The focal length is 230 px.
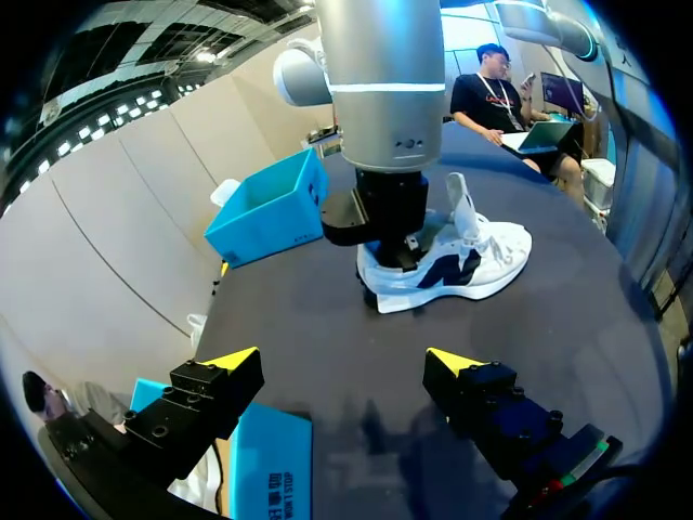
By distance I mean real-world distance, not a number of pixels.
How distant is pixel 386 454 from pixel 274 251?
1.706ft

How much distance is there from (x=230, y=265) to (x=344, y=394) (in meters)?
0.507

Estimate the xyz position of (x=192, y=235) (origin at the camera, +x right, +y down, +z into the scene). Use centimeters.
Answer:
(-143.1, -27.9, 179.9)

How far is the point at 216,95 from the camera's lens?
1747 mm

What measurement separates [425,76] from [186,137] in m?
2.744

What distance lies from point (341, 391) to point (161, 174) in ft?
7.464

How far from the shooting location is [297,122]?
2.180 meters

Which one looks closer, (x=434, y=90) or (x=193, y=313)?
(x=434, y=90)

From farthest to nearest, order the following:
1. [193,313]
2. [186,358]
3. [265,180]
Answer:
[193,313], [186,358], [265,180]

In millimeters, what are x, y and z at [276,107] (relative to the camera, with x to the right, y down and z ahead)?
(-766, -1777, 2059)

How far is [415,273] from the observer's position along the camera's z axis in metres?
0.294

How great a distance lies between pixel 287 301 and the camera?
1.484ft

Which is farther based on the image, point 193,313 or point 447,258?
point 193,313

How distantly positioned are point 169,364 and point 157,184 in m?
1.492

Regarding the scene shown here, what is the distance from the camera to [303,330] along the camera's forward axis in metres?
0.388

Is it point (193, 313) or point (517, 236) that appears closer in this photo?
point (517, 236)

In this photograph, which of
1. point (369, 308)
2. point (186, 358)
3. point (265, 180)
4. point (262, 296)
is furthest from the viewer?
point (186, 358)

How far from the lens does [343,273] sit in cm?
44.8

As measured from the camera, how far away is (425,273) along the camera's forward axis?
0.293 meters

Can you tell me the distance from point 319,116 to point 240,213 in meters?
1.976

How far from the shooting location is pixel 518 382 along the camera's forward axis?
0.199 m

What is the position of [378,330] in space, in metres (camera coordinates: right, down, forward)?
(0.052, 0.100, 0.338)

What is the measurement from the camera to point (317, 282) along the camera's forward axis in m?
0.459
